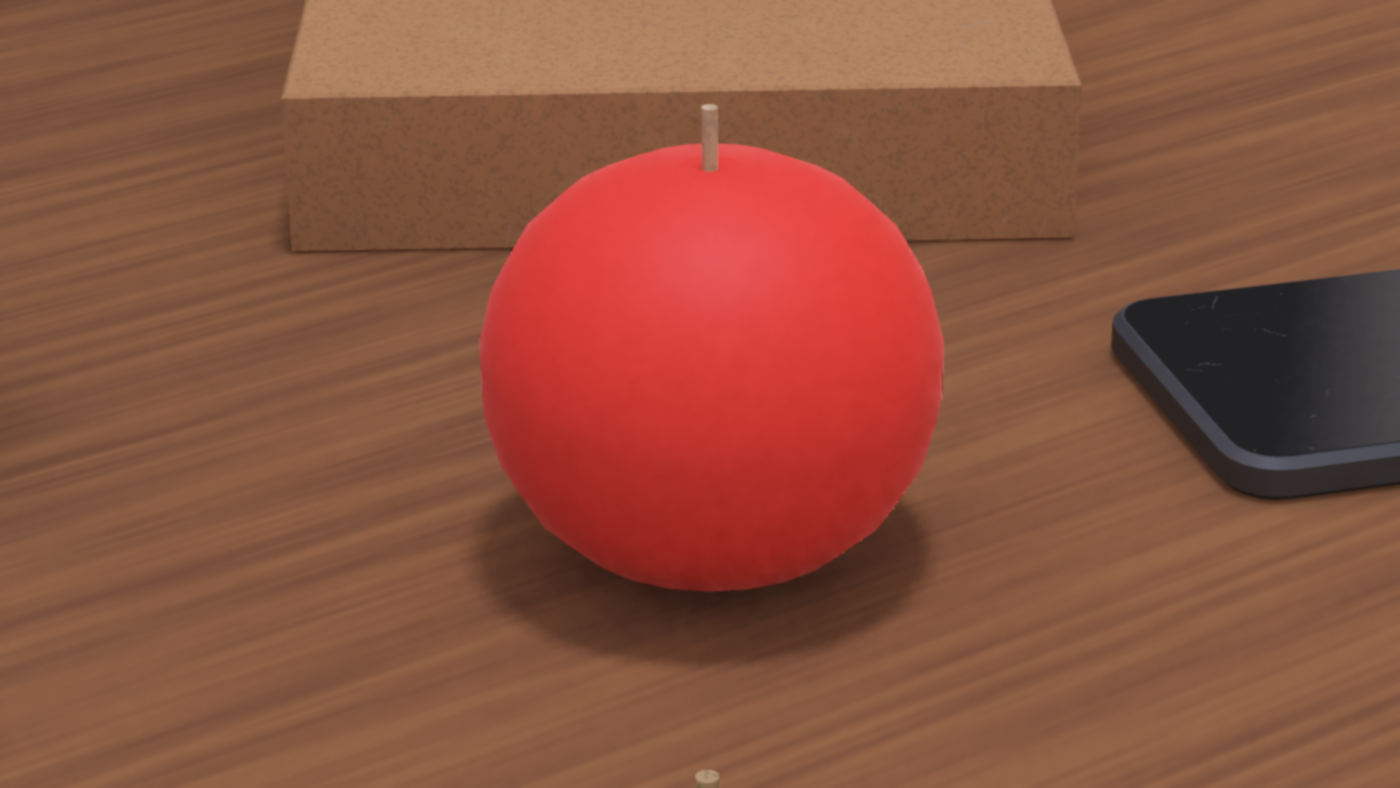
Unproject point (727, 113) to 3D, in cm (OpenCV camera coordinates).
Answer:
(0.5, -5.5, 62.3)

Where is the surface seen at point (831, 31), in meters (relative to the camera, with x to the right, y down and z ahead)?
(0.027, -0.073, 0.648)

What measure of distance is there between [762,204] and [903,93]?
14.2 centimetres

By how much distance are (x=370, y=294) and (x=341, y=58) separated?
0.170 ft

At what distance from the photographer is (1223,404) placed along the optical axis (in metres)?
0.55

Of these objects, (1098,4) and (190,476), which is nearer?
(190,476)

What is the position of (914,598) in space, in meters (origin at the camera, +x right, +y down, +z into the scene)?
(0.034, 0.033, 0.512)

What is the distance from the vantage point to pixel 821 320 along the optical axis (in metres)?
0.48

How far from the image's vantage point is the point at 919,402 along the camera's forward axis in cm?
49.3

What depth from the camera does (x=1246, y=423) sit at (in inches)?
21.56

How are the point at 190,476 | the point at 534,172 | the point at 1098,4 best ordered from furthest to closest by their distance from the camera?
the point at 1098,4 > the point at 534,172 > the point at 190,476

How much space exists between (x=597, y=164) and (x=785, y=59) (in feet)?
0.14

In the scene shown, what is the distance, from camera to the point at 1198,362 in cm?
56.9

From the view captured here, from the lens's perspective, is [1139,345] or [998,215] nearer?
[1139,345]

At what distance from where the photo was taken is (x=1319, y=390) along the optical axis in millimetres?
559

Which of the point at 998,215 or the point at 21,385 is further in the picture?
the point at 998,215

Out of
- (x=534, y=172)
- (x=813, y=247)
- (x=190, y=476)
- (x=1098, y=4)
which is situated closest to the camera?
(x=813, y=247)

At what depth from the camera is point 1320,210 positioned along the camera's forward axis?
65.0 cm

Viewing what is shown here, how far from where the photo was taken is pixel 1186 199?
0.66m

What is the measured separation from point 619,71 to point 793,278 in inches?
6.30

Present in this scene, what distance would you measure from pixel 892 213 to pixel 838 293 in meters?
0.15

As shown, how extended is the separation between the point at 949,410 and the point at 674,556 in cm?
9.8

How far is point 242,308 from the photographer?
2.008 ft
